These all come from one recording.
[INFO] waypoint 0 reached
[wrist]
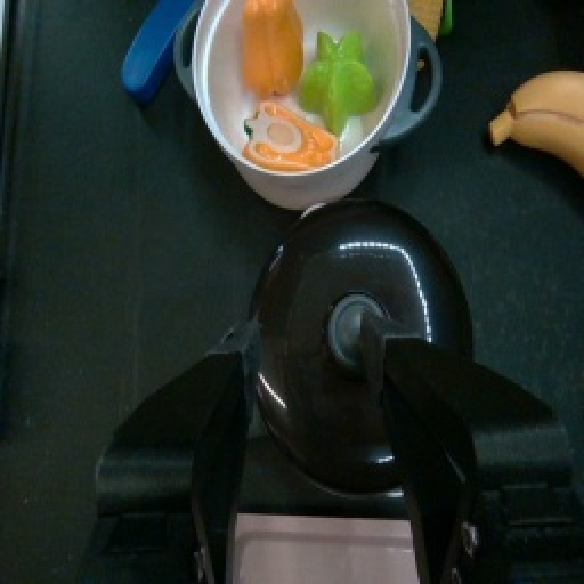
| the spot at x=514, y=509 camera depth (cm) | 6.8 |
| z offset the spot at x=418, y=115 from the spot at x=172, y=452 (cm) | 12.0 |
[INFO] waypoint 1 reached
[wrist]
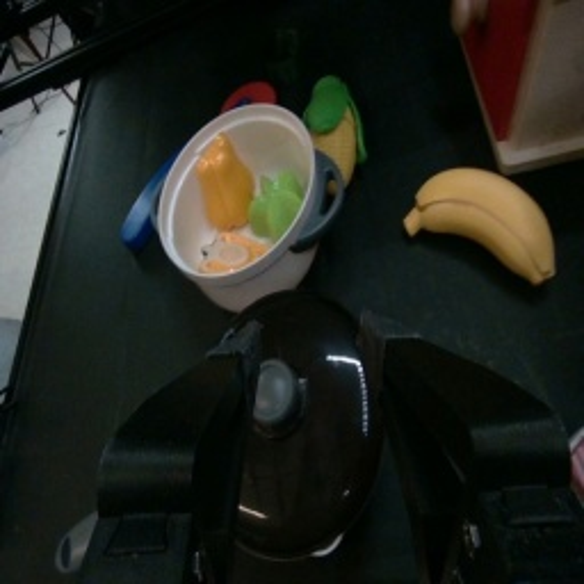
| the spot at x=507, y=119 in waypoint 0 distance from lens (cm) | 22.7 |
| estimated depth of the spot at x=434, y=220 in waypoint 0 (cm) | 23.8 |
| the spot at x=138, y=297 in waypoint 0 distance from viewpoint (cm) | 26.0 |
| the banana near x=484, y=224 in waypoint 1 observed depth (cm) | 24.7 |
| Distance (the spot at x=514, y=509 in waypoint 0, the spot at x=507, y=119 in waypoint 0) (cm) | 21.6 |
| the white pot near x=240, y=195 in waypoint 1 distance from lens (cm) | 29.3 |
